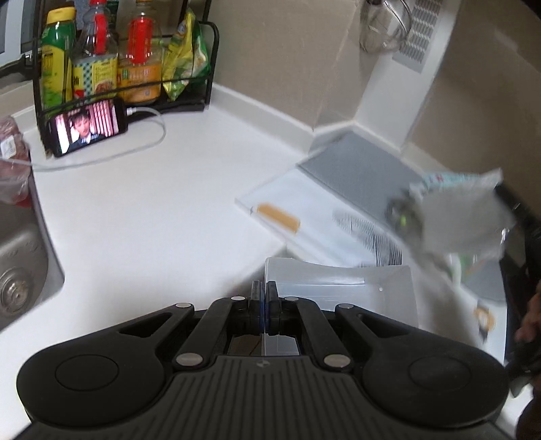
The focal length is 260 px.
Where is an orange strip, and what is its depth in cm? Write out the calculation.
Pixel: (279, 216)
Edge pixels: (257, 205), (299, 227)
Apparent size = √((299 − 257)² + (227 − 205)²) = 47 px
Real size ≈ 6.2 cm
Distance = focal length × real size / apparent size = 260 × 6.2 / 47 = 34.3 cm
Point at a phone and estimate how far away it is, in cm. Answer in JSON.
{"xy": [86, 125], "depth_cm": 34.6}
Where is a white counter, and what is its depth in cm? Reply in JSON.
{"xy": [152, 210], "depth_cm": 30.0}
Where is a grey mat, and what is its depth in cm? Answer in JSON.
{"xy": [358, 166], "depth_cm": 48.9}
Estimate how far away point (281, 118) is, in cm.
47.7
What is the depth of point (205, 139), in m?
0.454
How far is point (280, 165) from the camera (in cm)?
44.1
